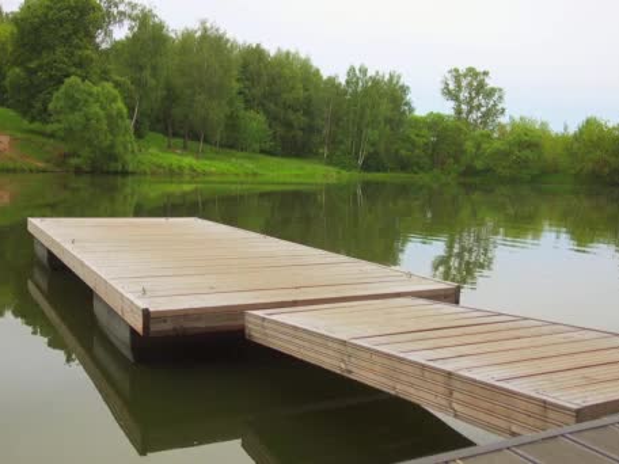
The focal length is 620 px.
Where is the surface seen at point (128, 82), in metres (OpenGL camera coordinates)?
(-13.32, 11.03, -45.12)

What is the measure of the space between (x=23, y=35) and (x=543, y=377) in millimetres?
49032

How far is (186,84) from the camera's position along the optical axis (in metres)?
51.4

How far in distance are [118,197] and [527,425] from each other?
834 inches

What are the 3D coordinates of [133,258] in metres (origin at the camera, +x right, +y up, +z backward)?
(-2.07, -0.31, -7.24)

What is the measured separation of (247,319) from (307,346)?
81 centimetres

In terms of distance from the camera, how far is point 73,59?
143 ft

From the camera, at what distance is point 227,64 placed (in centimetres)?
5186

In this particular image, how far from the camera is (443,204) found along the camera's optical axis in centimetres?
3008

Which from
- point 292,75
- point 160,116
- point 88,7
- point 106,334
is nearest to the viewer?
point 106,334

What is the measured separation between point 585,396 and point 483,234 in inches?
564

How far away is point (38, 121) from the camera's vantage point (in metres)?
42.2

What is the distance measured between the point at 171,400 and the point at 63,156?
38811 mm

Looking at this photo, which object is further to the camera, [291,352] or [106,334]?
[106,334]

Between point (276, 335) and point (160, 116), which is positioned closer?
point (276, 335)

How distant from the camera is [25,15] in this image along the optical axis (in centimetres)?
4446

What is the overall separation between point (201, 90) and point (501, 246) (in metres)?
40.6

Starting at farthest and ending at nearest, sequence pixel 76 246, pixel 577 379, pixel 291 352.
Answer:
pixel 76 246
pixel 291 352
pixel 577 379

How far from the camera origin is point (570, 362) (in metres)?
3.96

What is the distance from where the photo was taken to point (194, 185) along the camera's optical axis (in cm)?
3468

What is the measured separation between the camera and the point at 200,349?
5.59m

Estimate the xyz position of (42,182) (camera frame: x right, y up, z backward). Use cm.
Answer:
(-1254, 233, -2869)

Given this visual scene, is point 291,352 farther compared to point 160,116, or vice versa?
point 160,116
